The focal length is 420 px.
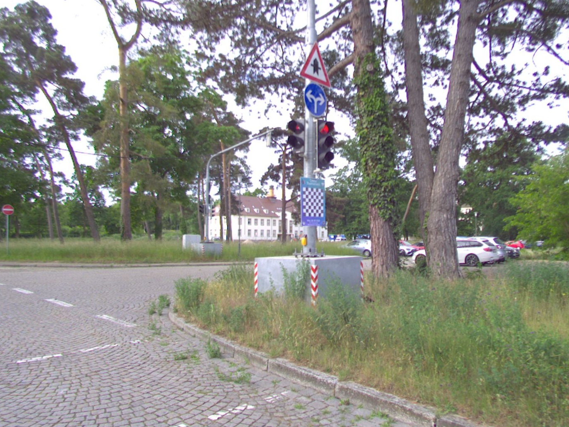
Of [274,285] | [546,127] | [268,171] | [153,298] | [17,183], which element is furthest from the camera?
[268,171]

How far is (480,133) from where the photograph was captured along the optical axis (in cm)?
1297

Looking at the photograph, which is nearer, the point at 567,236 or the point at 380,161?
the point at 380,161

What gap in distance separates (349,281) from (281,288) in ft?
3.89

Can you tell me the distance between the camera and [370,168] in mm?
9916

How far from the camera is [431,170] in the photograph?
10.2 m

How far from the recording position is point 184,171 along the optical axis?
37670 millimetres

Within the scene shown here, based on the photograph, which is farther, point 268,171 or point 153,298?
point 268,171

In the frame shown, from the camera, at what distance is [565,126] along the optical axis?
43.0 ft

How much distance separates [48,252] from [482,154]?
954 inches

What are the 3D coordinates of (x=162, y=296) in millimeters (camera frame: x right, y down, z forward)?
(-3234, 2156, 11233)

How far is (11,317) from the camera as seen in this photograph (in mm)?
8140

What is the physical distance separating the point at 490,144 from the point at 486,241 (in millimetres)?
8371

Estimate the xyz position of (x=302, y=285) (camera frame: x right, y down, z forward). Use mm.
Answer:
(299, 1105, 6503)

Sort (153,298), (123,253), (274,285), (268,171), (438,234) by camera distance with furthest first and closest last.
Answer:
(268,171) > (123,253) > (153,298) > (438,234) > (274,285)

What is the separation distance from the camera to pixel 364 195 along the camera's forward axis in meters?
10.1

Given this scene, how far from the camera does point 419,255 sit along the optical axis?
10.5 m

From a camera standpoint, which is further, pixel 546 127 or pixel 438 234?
pixel 546 127

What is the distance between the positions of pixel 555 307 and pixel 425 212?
412 cm

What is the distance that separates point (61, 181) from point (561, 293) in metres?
64.6

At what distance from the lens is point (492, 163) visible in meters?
14.9

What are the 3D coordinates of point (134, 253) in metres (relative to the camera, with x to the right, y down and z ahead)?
(-8.85, 2.29, 25.25)

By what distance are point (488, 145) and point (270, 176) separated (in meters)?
29.2
